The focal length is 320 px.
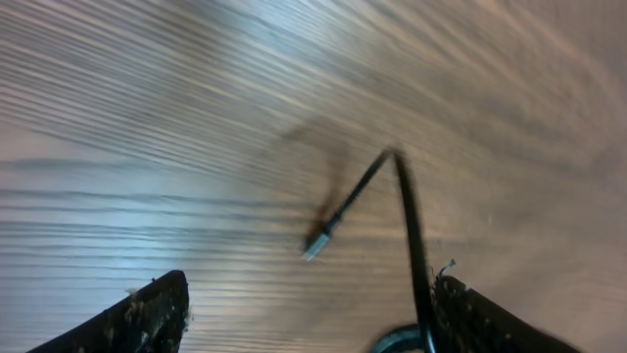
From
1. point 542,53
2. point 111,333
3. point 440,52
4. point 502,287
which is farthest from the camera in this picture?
point 502,287

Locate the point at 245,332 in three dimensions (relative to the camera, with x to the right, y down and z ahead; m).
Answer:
(-0.052, 0.117, 0.239)

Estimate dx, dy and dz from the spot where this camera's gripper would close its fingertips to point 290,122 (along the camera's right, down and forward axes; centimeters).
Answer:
(-1.3, -6.6, 9.3)

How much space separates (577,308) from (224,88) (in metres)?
0.46

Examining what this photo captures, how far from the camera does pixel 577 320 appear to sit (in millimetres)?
383

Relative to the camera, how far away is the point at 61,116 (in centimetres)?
15.4

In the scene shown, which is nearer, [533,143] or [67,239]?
[67,239]

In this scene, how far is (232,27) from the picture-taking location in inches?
6.34

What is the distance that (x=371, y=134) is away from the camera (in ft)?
0.68

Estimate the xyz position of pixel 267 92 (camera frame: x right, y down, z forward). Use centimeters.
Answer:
(-2.6, -4.7, 17.8)

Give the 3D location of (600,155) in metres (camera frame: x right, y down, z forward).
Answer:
(0.255, -0.019, 0.281)

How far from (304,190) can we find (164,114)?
0.09m

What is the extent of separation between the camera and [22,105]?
0.15m

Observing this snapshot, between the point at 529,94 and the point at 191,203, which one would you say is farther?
the point at 529,94

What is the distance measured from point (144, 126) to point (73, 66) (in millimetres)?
39

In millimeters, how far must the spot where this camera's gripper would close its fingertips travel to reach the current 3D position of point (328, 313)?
179

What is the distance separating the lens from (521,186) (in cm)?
26.7

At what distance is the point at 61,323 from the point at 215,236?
106 millimetres

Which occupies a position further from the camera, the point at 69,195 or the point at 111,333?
the point at 69,195

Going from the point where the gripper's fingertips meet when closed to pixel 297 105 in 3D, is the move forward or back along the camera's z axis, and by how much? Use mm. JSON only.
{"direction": "forward", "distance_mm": 90}

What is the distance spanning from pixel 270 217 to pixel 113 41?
12.7 centimetres

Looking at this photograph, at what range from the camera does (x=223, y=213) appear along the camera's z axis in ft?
0.65

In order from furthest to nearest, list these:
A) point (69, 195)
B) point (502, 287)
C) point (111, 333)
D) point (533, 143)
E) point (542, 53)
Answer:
point (502, 287) → point (533, 143) → point (542, 53) → point (69, 195) → point (111, 333)

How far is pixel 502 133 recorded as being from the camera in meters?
0.24

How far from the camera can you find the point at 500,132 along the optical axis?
23.8 centimetres

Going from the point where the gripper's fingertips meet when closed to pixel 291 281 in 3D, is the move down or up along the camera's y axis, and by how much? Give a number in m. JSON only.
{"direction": "down", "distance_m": 0.043}

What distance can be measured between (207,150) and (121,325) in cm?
12.7
